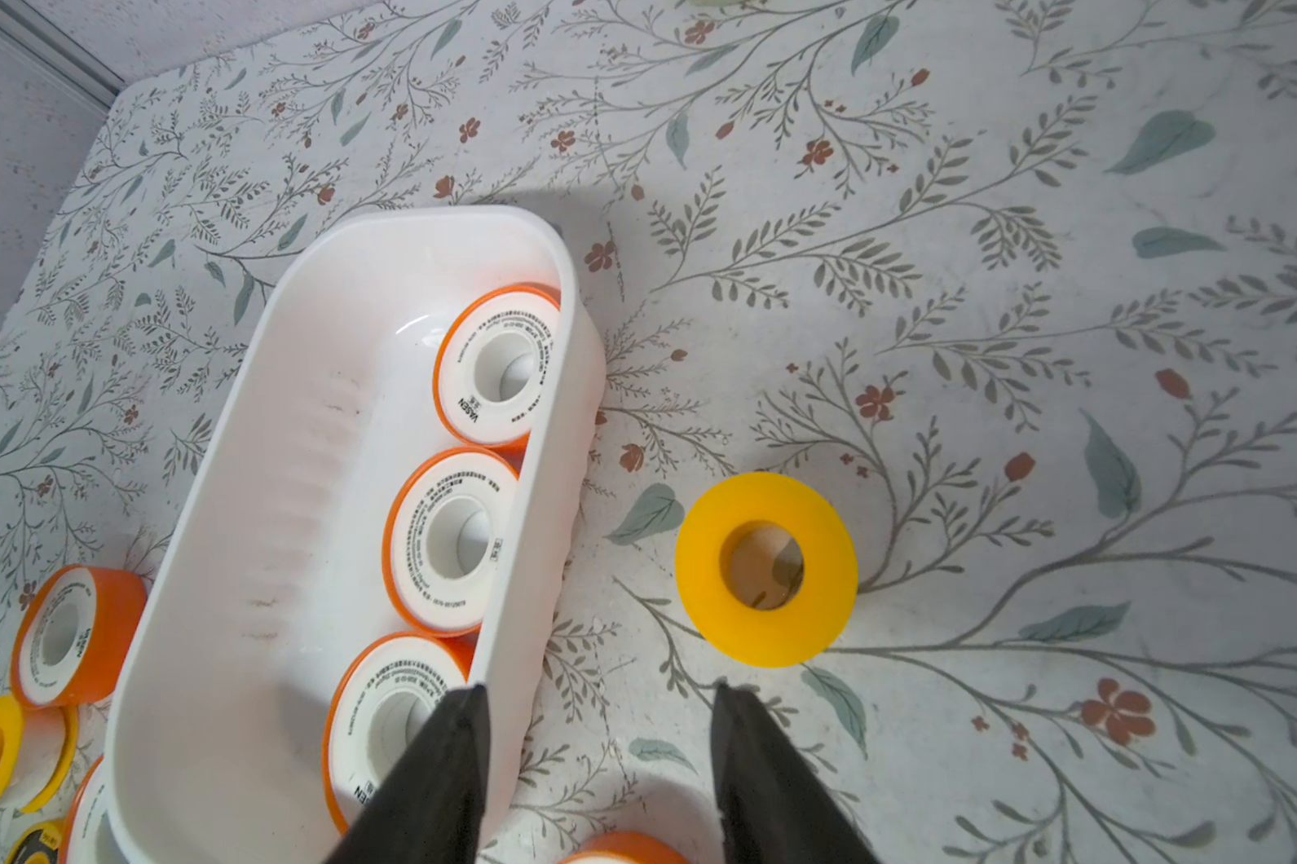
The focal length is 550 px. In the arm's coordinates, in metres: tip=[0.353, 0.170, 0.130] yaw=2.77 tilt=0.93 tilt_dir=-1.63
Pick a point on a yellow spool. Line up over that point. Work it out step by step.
Yellow spool: pixel (767, 570)
Going straight down, the gripper lands at: (726, 693)
Gap right in the image ≈ 0.019 m
Gap up in the image ≈ 0.040 m
Image right, in the arm's axes = (cos(yaw), sin(yaw)) = (cos(2.77), sin(2.77)) = (-0.932, 0.363)
Image up, in the arm's axes = (-sin(yaw), cos(yaw)) = (-0.363, -0.932)
Move = gap right × image right + gap up × image up = 0.019 × (-0.932, 0.363) + 0.040 × (-0.363, -0.932) = (-0.032, -0.030) m
Goal = tip + move = (0.353, 0.170) + (-0.032, -0.030) = (0.321, 0.140) m
Length of the move = √((-0.032)² + (-0.030)²) = 0.044 m
Lined up before moving (within 0.02 m)? 0.044 ≥ 0.02, so no
